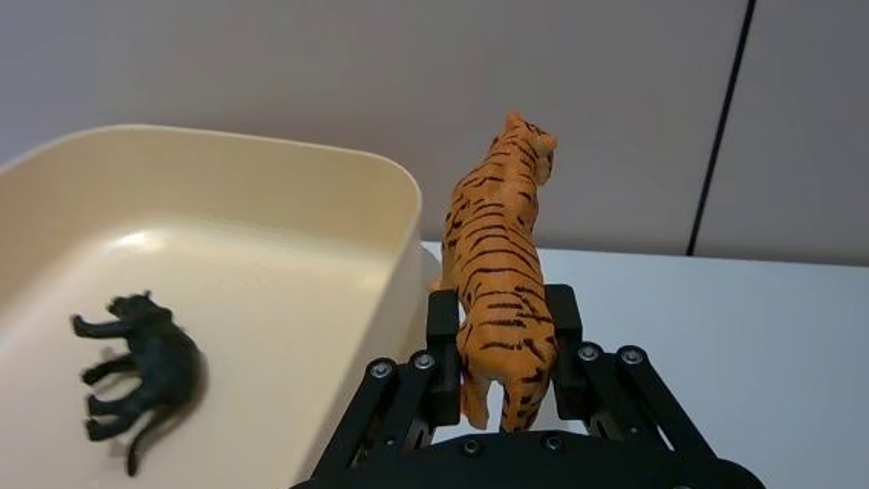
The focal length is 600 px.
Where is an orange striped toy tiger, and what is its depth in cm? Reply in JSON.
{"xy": [499, 255], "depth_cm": 16.0}
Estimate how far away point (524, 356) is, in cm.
14.7
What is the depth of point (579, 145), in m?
0.351
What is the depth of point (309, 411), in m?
0.308
